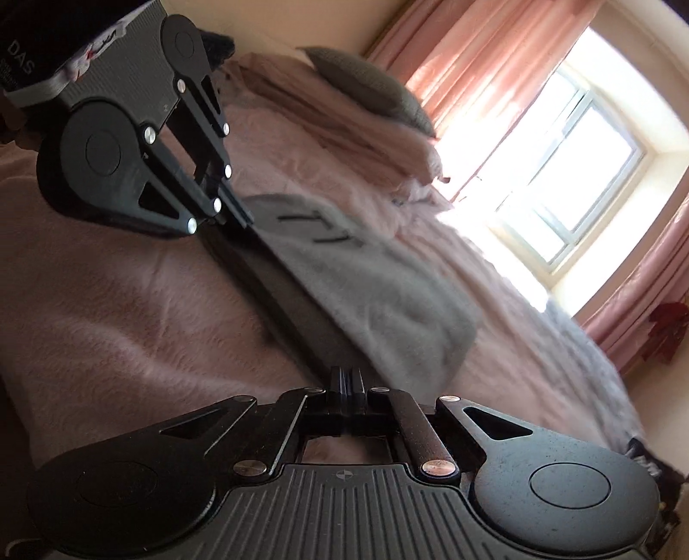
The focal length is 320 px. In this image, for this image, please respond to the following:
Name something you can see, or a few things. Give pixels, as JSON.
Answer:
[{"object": "bright window", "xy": [568, 194]}]

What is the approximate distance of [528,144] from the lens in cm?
191.8

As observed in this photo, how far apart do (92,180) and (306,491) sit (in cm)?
11.5

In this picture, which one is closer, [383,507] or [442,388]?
[383,507]

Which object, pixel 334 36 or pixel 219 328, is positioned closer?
pixel 219 328

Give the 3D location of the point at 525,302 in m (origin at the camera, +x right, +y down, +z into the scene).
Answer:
(0.525, 0.004, 0.799)

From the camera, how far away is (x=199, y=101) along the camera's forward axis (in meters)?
0.144

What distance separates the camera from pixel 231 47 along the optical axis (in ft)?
1.518

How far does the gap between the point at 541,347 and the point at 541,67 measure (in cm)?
180.2

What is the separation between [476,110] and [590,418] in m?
1.693

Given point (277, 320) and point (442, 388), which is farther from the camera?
point (442, 388)

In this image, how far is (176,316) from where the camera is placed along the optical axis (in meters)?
0.139

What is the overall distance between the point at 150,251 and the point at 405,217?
0.604 m

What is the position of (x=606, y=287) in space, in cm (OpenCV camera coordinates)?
(168.3, -8.3, 151.5)

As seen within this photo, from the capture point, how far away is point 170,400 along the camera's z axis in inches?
4.22

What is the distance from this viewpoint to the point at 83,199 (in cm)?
7.9

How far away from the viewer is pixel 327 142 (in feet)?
2.447

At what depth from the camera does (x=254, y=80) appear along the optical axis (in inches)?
29.79
